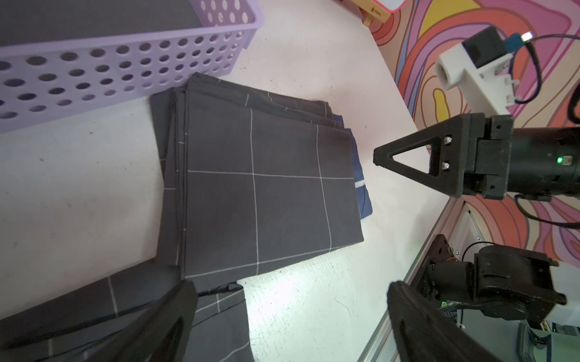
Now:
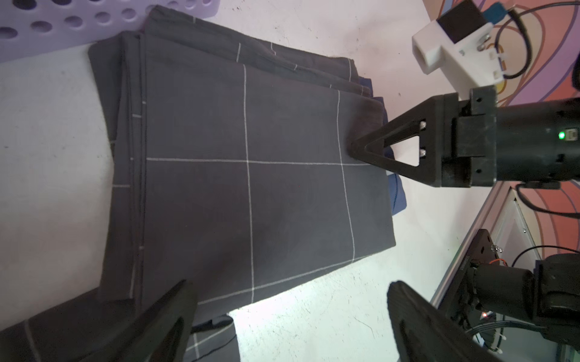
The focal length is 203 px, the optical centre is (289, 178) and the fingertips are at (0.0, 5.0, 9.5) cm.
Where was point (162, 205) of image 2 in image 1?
[197, 202]
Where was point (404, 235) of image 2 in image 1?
[371, 235]
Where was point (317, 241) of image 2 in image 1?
[303, 232]
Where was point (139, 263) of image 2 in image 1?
[183, 240]
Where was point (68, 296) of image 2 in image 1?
[135, 263]
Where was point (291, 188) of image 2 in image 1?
[284, 194]
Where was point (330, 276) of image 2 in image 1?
[313, 264]
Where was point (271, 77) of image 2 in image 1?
[269, 116]
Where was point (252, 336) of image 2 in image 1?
[256, 305]
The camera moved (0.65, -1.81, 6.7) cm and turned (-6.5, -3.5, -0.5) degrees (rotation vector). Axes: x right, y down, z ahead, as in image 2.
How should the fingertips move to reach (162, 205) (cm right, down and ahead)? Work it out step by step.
Match in image 1: (197, 202)
Lens distortion: small
With the camera's turn undone = (197, 202) rotated by (6.5, 3.5, 0.5) degrees = (212, 178)
Parallax in x = 212 - 162 = 50 px
Pixels from centre = 212 - 289 = -77 px
Depth = (focal length × move right - pixels from centre × move ahead) / parallax = (203 × 0.65 - (-77) × 6.7) / 50 = (131.95 - (-515.9)) / 50 = 647.85 / 50 = 13.0 cm
Right of the camera = (x - centre x) × depth / focal length = (162 - 289) × 13.0 / 203 = -8.1 cm
Down from the camera = (y - centre y) × depth / focal length = (205 - 178) × 13.0 / 203 = 1.7 cm
From the fingertips = (right, down, depth) - fingertips = (-8.1, 1.7, 13.0) - (0.0, 5.0, 9.5) = (-8.1, -3.3, 3.5) cm
Between the fingers? no
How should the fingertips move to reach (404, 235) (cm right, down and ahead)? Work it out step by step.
Match in image 1: (371, 235)
Lens distortion: small
With the camera's turn undone = (371, 235) rotated by (6.5, 3.5, 0.5) degrees = (383, 213)
Parallax in y = 213 - 235 = -22 px
Pixels from centre = 213 - 178 = 35 px
Depth = (focal length × move down - pixels from centre × move ahead) / parallax = (203 × (-1.81) - 35 × 6.7) / (-22) = (-367.43 - 234.5) / (-22) = -601.93 / (-22) = 27.4 cm
Right of the camera ≈ 15.5 cm
Down from the camera ≈ 7.2 cm
From the fingertips = (right, down, depth) - fingertips = (15.5, 7.2, 27.4) - (0.0, 5.0, 9.5) = (15.5, 2.2, 17.9) cm
Between the fingers? no
